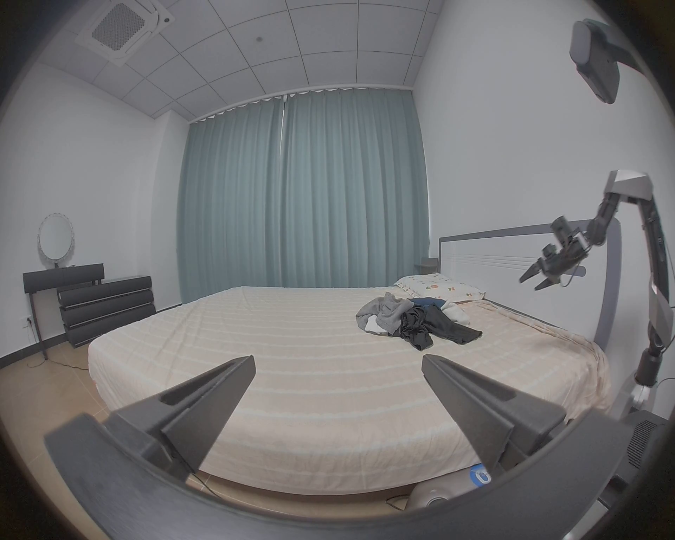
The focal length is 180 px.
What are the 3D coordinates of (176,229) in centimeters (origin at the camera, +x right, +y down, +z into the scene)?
(-228.9, -58.0, 206.0)

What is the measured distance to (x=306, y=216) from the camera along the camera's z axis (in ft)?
6.418

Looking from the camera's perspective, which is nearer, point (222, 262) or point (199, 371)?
point (199, 371)

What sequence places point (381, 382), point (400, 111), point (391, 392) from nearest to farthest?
point (391, 392) < point (381, 382) < point (400, 111)

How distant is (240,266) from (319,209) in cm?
116.3

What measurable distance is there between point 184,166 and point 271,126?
4.811ft

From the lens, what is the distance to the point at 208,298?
4.008 ft

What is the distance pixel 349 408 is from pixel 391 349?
0.948ft

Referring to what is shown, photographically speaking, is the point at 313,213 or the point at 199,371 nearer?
the point at 199,371

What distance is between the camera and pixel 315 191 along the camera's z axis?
75.71 inches

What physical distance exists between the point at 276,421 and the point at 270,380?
14.0cm

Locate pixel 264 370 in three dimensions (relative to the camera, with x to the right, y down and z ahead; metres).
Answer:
(-0.206, 0.290, 0.464)

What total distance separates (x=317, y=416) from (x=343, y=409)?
0.190 feet

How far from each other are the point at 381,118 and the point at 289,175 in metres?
1.329

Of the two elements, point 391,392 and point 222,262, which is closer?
point 391,392

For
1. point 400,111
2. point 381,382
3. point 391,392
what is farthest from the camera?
point 400,111

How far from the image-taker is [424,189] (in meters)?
1.853

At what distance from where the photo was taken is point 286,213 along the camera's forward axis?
1968mm

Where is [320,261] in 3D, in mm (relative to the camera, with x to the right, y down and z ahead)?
(-178, -90, 1993)

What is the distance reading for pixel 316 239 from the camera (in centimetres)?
197.3

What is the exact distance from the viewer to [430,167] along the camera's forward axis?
1694 mm

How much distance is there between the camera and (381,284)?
197.9cm

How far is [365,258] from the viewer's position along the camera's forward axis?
1.956 meters
